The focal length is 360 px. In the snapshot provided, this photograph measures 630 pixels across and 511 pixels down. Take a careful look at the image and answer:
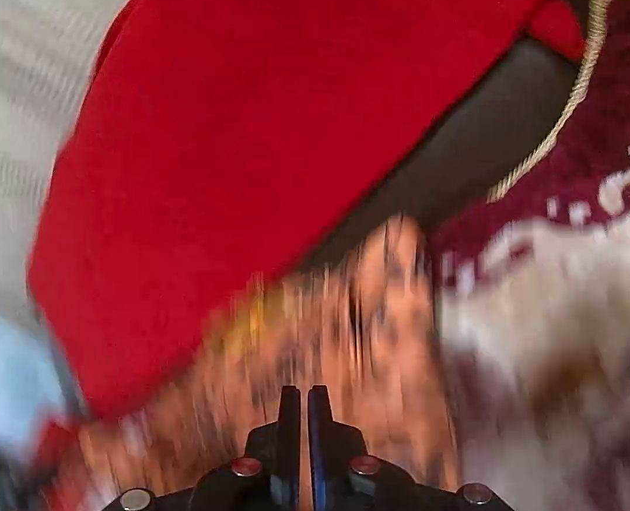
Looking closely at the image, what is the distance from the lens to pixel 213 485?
0.217ft

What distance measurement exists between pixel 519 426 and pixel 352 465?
18.8 centimetres

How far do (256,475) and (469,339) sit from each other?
0.803 ft

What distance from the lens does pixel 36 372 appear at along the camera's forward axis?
1.141 metres

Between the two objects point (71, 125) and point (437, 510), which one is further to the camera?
point (71, 125)

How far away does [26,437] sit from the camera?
3.297 ft

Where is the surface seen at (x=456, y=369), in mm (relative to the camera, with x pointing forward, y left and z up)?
(262, -115, -89)

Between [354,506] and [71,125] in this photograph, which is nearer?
[354,506]

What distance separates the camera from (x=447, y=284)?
1.084ft

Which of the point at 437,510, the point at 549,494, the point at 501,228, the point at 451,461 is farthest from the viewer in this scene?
the point at 501,228

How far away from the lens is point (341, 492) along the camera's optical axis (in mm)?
70

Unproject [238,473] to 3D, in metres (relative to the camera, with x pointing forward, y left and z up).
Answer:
(0.072, 0.018, -0.051)

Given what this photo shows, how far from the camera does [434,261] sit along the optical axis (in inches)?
14.20

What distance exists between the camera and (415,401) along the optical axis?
0.253 m

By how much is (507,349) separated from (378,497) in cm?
22.1

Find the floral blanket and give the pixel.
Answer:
(611, 356)

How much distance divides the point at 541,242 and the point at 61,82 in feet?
3.249

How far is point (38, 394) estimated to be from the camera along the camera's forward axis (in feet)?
3.652
